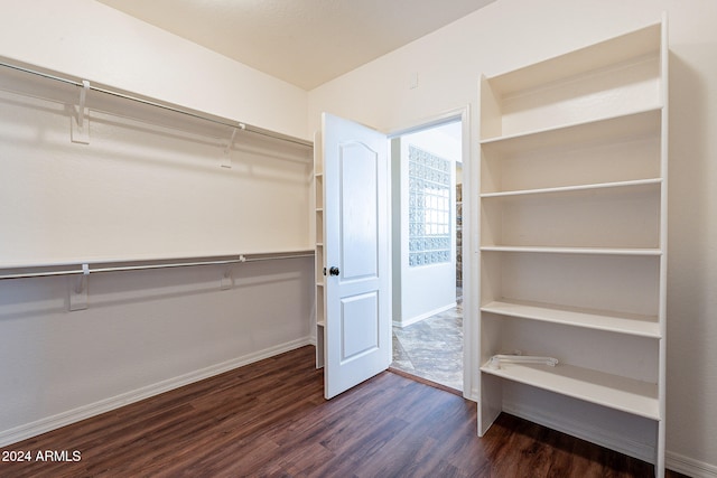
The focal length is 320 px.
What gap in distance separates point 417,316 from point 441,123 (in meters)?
2.73

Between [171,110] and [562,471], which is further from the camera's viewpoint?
[171,110]

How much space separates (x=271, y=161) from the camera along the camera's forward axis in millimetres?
3121

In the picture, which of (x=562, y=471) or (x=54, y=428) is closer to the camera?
(x=562, y=471)

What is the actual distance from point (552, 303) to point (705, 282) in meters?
0.67

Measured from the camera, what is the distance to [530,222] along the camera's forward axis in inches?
80.5

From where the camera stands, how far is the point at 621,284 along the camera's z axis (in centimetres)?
176

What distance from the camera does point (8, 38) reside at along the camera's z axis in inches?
73.5

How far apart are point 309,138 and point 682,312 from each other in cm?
321

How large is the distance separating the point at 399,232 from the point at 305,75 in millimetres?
2098

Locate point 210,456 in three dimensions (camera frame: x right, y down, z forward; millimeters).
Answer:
(-814, 1191, 1758)

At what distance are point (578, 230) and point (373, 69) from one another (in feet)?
6.98

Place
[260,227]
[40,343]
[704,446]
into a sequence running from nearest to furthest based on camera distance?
1. [704,446]
2. [40,343]
3. [260,227]

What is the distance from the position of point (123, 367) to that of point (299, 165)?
226cm

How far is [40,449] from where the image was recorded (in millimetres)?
1806

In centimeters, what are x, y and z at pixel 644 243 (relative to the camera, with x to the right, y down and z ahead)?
(150, 2, 168)

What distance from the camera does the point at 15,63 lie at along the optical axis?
165 cm

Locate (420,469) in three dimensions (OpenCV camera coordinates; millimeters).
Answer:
(320, 1188, 1651)

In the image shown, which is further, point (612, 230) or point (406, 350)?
point (406, 350)

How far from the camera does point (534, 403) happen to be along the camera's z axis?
2059 mm

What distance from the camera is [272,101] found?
3188 millimetres

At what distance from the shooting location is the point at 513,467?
165cm

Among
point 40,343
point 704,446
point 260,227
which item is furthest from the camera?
point 260,227
